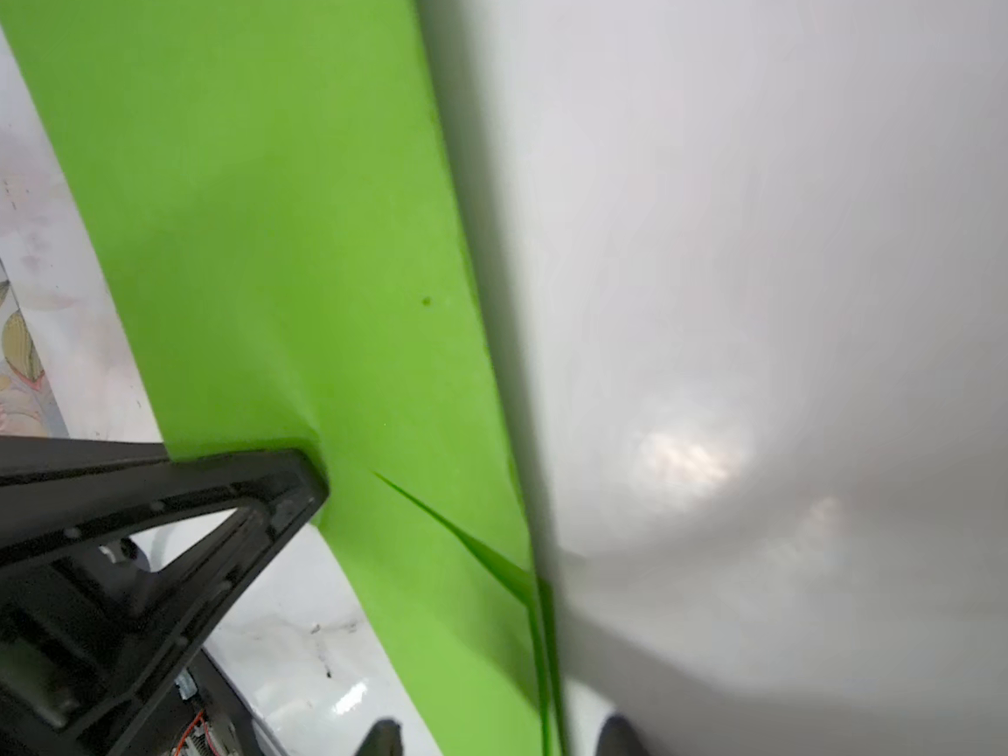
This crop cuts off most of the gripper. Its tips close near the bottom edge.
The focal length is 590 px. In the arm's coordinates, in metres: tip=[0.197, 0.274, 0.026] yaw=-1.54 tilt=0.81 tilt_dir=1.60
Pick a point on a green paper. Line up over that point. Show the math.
Green paper: at (227, 69)
Spot straight below the gripper: (547, 698)
Gap right in the image ~ -0.061 m
Gap up in the image ~ 0.092 m
Image right, in the arm's axes = (cos(yaw), sin(yaw)) = (cos(-1.54), sin(-1.54)) = (0.031, -1.000)
Image up, in the arm's axes = (-sin(yaw), cos(yaw)) = (1.000, 0.031)
Move = gap right * image right + gap up * image up = -0.061 * (0.031, -1.000) + 0.092 * (1.000, 0.031) = (0.090, 0.064) m
New position = tip + move = (0.197, 0.274) + (0.090, 0.064) = (0.287, 0.338) m
Length of the move = sqrt(0.090**2 + 0.064**2) = 0.110 m
Lined up before moving (within 0.02 m)? 0.110 >= 0.02, so no
